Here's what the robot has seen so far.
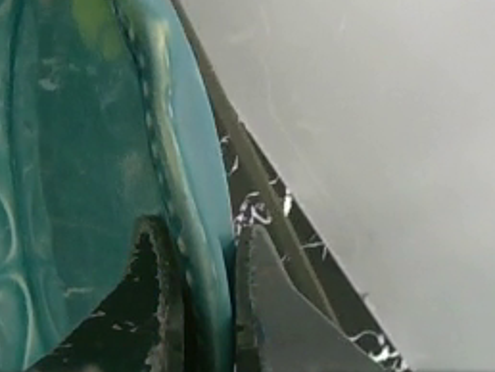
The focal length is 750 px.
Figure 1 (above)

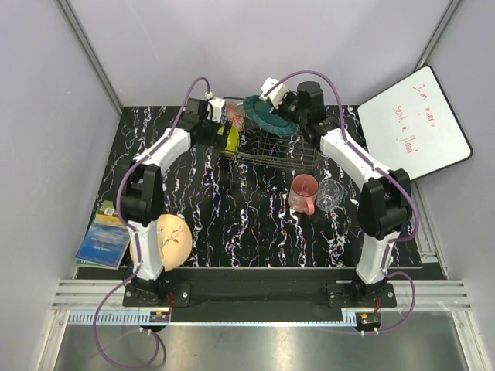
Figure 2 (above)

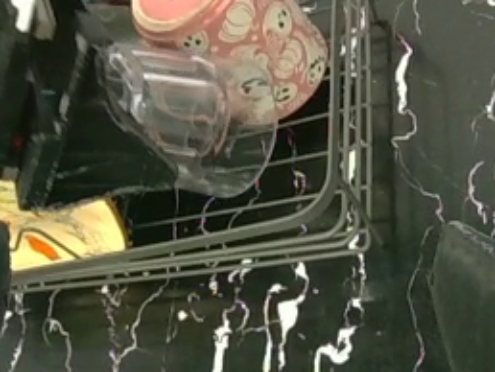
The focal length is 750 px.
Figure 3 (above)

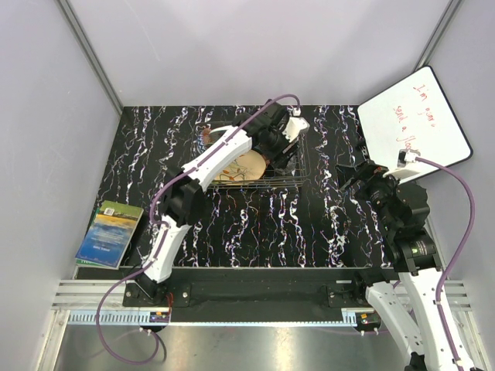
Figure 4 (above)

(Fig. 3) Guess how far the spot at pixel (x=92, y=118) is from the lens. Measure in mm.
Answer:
339
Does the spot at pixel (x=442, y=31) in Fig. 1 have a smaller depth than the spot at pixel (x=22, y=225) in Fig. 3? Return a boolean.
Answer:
True
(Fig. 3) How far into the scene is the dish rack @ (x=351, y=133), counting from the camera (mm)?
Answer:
510
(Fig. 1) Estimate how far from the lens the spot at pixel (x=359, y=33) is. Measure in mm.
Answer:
408
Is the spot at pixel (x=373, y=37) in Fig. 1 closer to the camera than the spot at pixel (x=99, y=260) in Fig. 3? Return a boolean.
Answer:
True
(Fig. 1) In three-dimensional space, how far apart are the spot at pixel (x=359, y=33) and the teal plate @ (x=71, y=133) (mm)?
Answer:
250
